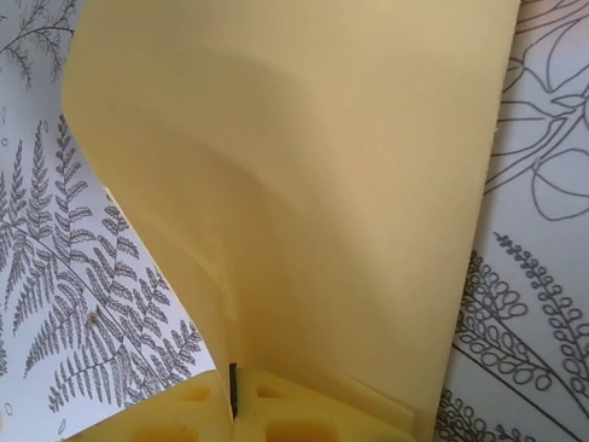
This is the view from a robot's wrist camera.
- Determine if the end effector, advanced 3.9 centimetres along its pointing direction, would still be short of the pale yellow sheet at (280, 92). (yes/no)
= no
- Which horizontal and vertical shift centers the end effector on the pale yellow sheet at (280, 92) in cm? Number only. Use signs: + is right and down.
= (1.0, -5.4)
